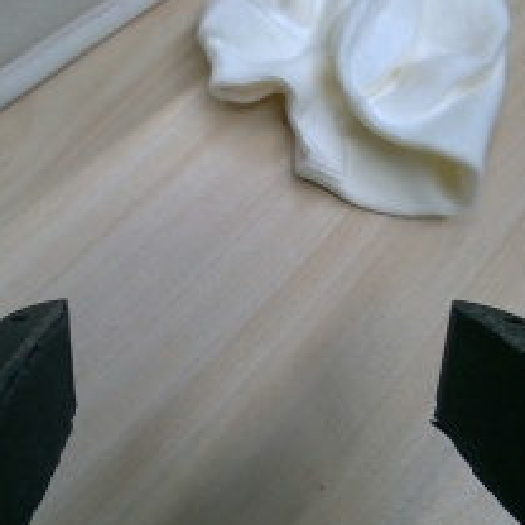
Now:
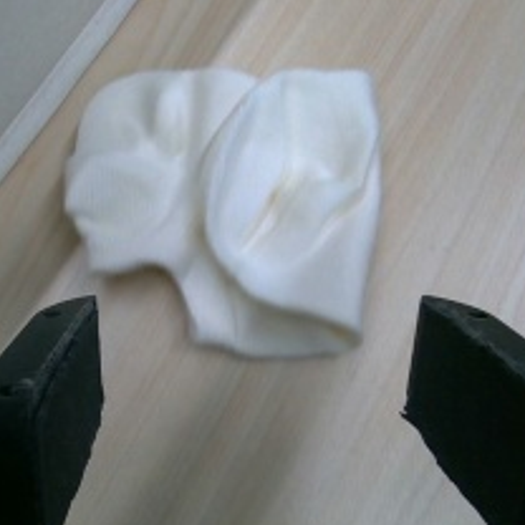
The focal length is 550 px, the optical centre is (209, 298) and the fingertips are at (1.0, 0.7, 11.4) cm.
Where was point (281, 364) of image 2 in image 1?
[384, 218]
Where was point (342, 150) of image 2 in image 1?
[470, 39]
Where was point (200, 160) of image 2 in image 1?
[333, 22]
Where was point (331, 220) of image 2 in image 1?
[454, 94]
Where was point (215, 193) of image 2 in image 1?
[348, 42]
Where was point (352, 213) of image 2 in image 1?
[476, 89]
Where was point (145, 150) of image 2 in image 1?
[278, 17]
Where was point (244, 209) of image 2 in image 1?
[373, 64]
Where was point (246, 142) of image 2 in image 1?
[382, 9]
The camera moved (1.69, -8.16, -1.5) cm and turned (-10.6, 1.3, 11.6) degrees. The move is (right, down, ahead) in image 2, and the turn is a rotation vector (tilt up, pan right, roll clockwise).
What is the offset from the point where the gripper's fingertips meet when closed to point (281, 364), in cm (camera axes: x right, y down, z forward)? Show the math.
Match in image 1: (384, 218)
Lens distortion: small
With the camera's turn undone = (384, 218) rotated by (10.6, -1.3, -11.6) degrees = (348, 77)
Disparity in y = 77 − 364 = -287 px
Pixels from centre = 77 − 298 = -221 px
Depth = (focal length × move down − pixels from centre × move ahead) ÷ disparity = (550 × (-8.16) − (-221) × (-1.5)) ÷ (-287) = (-4488 − 331.5) ÷ (-287) = -4819.5 ÷ (-287) = 16.8 cm
Right of the camera = (x − centre x) × depth ÷ focal length = (281 − 209) × 16.8 ÷ 550 = 2.2 cm
Down from the camera = (y − centre y) × depth ÷ focal length = (364 − 298) × 16.8 ÷ 550 = 2.0 cm
From the fingertips = (right, down, depth) − fingertips = (2.2, 2.0, 16.8) − (1.0, 0.7, 11.4) = (1.2, 1.3, 5.4) cm
Between the fingers? no
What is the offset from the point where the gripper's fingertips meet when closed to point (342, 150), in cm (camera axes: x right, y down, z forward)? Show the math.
Match in image 1: (470, 39)
Lens distortion: small
With the camera's turn undone = (470, 39) rotated by (10.6, -1.3, -11.6) degrees = (412, -149)
Disparity in y = -149 − 150 = -299 px
Pixels from centre = -149 − 298 = -447 px
Depth = (focal length × move down − pixels from centre × move ahead) ÷ disparity = (550 × (-8.16) − (-447) × (-1.5)) ÷ (-299) = (-4488 − 670.5) ÷ (-299) = -5158.5 ÷ (-299) = 17.3 cm
Right of the camera = (x − centre x) × depth ÷ focal length = (342 − 209) × 17.3 ÷ 550 = 4.2 cm
Down from the camera = (y − centre y) × depth ÷ focal length = (150 − 298) × 17.3 ÷ 550 = -4.7 cm
From the fingertips = (right, down, depth) − fingertips = (4.2, -4.7, 17.3) − (1.0, 0.7, 11.4) = (3.2, -5.4, 5.9) cm
Between the fingers? no
